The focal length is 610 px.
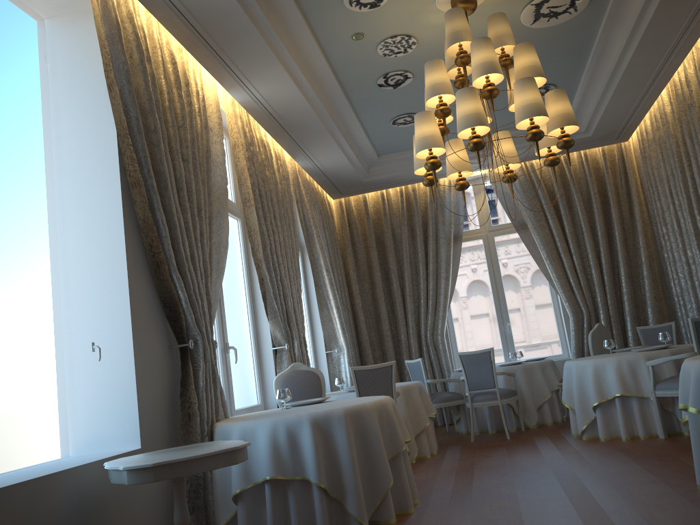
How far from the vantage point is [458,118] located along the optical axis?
15.7 ft

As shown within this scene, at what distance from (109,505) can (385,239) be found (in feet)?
24.0

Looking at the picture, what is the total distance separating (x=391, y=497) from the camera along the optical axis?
168 inches

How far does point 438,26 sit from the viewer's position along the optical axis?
6084 mm

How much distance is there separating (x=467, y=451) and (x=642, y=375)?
2.04 metres

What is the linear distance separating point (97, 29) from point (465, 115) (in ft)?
9.13

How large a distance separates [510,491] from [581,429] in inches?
88.8

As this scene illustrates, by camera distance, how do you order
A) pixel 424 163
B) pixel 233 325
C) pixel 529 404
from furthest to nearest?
pixel 529 404, pixel 233 325, pixel 424 163

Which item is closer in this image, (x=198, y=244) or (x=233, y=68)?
(x=198, y=244)

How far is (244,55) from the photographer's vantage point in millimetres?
5612

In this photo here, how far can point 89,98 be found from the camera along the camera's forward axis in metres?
4.50

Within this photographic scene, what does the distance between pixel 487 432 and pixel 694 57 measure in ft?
17.3

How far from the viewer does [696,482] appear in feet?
13.5

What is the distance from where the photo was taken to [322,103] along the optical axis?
706 centimetres

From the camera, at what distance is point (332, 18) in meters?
5.68

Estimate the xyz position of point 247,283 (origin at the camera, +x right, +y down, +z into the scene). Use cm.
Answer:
(-118, 24, 695)

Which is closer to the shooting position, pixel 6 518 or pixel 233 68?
pixel 6 518

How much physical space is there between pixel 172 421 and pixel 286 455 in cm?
97

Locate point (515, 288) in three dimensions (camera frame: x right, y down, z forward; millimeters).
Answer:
(4517, 699, 16520)

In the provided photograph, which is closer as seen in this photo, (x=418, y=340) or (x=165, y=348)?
(x=165, y=348)

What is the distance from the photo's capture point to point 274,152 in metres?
7.92

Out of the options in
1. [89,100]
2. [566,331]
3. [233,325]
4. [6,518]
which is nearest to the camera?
[6,518]

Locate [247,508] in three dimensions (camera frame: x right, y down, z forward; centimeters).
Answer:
(-70, 168, 414)
